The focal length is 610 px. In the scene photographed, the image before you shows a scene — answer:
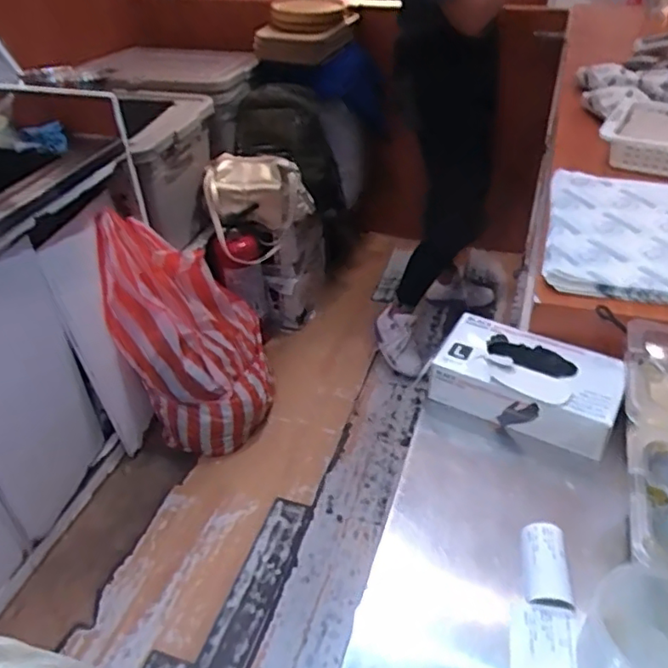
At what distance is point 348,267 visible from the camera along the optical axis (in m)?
2.49

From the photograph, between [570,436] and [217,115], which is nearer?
[570,436]

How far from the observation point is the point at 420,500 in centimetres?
64.4

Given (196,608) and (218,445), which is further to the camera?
(218,445)

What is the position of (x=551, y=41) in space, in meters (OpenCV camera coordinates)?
(0.683, -0.917, 1.918)

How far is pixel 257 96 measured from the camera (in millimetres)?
1929

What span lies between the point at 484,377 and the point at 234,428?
1.14 meters

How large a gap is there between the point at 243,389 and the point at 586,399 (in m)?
1.17

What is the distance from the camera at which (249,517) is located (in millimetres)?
1593

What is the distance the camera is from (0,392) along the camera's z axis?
134.7 cm

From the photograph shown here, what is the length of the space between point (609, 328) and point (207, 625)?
110.7 cm

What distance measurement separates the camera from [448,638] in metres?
0.54

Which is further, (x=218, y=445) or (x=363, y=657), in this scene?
(x=218, y=445)

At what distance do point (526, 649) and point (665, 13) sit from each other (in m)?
2.03

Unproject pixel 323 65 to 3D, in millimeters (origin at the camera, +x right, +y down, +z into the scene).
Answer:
(-35, -892, 2038)

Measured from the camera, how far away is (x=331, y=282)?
2.47 m

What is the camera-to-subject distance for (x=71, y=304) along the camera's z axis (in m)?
1.44

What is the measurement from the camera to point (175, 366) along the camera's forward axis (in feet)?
5.41

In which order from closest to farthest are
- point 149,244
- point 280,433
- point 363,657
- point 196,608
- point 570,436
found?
point 363,657 → point 570,436 → point 196,608 → point 149,244 → point 280,433

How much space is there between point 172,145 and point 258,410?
2.501ft

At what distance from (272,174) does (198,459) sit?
838 millimetres

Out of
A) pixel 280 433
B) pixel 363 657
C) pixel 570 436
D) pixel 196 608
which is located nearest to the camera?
pixel 363 657

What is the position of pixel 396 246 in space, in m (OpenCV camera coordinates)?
(0.261, -0.363, 2.555)
